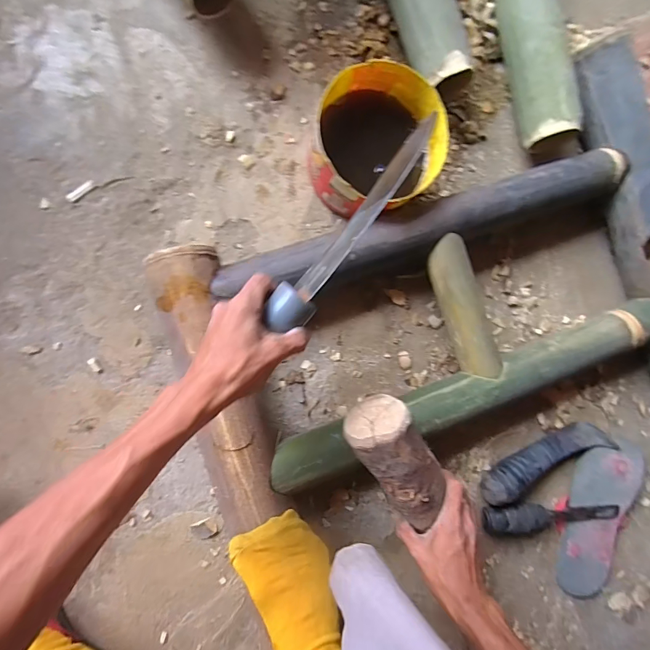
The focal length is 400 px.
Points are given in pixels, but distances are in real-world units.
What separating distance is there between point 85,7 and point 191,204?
0.244m

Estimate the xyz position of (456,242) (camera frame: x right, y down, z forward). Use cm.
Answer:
(16.1, -10.2, 48.9)

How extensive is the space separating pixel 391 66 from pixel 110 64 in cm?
32.7

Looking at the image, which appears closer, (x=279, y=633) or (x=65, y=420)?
(x=279, y=633)

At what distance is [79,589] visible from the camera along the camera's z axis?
0.468m

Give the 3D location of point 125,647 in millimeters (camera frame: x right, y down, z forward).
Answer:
(-238, 386, 476)

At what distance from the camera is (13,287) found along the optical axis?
45.6 centimetres

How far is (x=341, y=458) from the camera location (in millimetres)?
478

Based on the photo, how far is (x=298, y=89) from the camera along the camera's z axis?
51.4 centimetres

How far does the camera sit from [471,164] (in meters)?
0.561

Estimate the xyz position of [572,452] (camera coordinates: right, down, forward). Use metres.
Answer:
(0.350, 0.180, 0.562)

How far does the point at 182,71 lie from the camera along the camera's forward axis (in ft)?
1.586

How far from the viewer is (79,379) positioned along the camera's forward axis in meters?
0.472

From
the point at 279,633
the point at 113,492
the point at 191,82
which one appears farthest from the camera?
the point at 191,82

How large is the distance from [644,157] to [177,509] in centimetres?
74.8

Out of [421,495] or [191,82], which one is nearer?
[421,495]

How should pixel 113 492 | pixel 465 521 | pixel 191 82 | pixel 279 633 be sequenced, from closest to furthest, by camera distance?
pixel 113 492 < pixel 279 633 < pixel 465 521 < pixel 191 82

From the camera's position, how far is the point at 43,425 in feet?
1.520

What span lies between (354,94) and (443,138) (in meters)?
0.115

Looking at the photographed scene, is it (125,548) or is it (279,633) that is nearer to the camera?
(279,633)

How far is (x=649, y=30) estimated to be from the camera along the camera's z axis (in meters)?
0.602

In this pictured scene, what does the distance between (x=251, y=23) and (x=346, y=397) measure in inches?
19.21

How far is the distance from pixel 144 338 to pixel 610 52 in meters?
0.692
